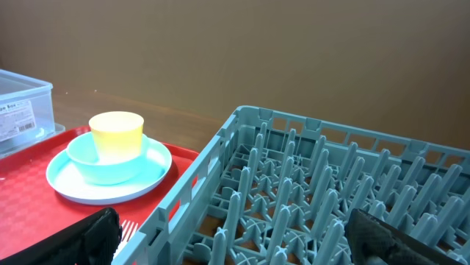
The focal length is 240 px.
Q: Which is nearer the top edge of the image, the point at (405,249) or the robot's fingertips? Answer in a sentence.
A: The robot's fingertips are nearer the top of the image than the point at (405,249).
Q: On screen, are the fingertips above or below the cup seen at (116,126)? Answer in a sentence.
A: In the camera image, the fingertips are below the cup seen at (116,126).
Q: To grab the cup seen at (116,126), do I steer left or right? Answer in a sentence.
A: I'm going with left.
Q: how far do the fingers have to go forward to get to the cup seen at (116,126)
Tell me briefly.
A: Roughly 26.6 centimeters.
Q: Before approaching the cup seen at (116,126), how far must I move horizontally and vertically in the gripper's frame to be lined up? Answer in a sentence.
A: You'd move 18.3 centimeters left and 7.5 centimeters down.
